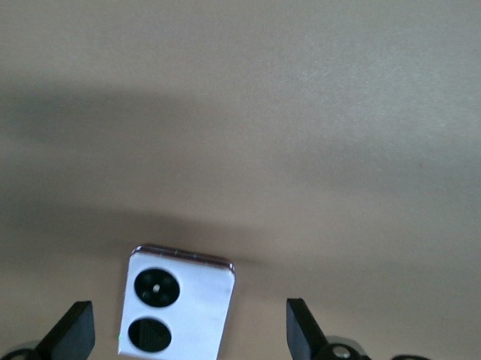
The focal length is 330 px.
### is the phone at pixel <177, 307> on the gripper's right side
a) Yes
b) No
b

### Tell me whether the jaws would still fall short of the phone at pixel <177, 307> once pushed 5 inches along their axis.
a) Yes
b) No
b

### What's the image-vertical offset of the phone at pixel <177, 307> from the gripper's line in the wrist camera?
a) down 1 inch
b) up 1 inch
a

